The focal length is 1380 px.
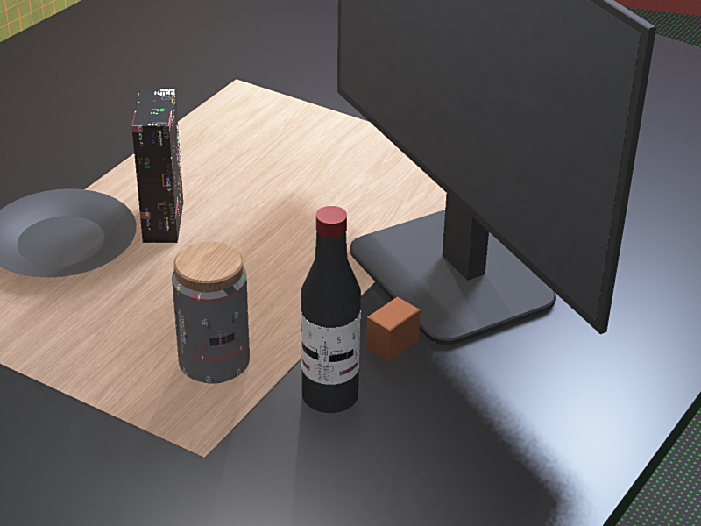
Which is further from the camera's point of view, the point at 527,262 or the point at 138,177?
the point at 138,177

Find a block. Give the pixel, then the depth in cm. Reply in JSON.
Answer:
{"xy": [392, 329], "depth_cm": 147.9}

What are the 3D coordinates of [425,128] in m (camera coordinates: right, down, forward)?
(0.085, -0.153, 1.567)

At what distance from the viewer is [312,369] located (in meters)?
1.408

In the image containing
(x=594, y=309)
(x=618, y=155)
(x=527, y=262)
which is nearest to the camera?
(x=618, y=155)

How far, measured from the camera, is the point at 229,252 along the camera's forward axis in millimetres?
1424

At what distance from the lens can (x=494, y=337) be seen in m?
1.538

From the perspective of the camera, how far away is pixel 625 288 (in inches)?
63.53

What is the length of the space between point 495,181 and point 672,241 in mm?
337

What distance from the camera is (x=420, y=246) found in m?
1.656

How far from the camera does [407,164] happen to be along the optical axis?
5.973 feet

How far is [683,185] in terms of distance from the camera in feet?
5.879

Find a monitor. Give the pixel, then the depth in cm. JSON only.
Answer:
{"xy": [501, 151], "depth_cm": 143.5}

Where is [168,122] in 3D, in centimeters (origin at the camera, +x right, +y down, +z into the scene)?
(-20.8, -16.1, 157.8)

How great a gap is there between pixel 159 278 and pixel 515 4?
0.546 meters

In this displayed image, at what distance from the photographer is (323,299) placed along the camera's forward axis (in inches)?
53.21

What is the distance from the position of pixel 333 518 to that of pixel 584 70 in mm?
483

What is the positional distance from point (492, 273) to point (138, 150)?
0.436 m

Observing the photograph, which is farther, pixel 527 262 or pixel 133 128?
pixel 133 128
